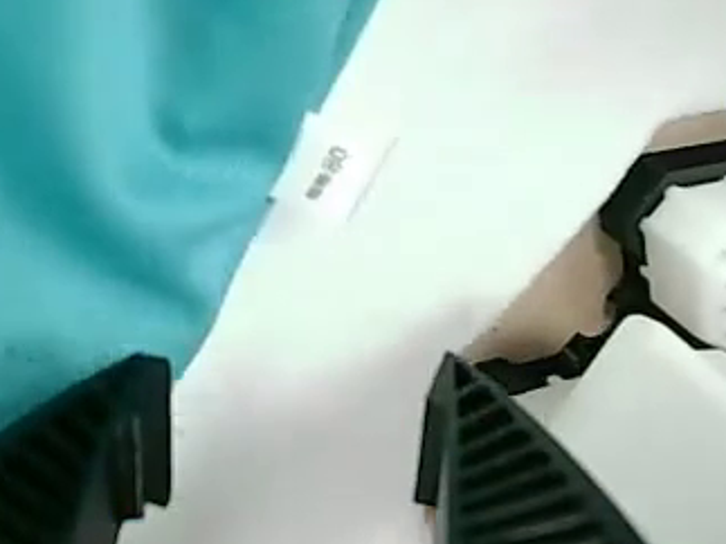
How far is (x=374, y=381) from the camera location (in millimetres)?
205

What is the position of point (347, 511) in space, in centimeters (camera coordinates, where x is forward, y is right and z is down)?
(22.7, -0.4, 5.3)

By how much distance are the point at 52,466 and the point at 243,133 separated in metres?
0.058

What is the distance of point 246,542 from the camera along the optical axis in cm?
21.5

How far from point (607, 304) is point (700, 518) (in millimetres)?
62

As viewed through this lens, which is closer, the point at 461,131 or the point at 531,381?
the point at 461,131

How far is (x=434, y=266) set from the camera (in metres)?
0.195

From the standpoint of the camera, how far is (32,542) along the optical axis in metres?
0.094

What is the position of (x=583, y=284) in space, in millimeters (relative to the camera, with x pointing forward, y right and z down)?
(226, 46, 2)

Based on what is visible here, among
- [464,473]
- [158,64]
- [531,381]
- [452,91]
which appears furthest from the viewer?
[531,381]

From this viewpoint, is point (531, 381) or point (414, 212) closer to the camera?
point (414, 212)

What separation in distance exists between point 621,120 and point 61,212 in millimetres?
110

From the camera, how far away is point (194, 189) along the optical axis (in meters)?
0.145

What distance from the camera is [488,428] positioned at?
0.119 meters

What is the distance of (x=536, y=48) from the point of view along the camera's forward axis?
0.576 ft

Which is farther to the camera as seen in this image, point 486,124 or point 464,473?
point 486,124

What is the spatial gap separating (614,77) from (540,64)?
0.74 inches

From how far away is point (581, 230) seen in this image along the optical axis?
214 mm

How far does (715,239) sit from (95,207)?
0.125 meters

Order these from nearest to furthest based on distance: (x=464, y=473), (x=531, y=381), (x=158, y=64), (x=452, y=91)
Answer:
1. (x=464, y=473)
2. (x=158, y=64)
3. (x=452, y=91)
4. (x=531, y=381)

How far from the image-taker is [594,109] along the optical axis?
192 millimetres

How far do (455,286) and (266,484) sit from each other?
55mm

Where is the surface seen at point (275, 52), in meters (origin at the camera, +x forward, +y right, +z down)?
(0.138, -0.012, -0.030)
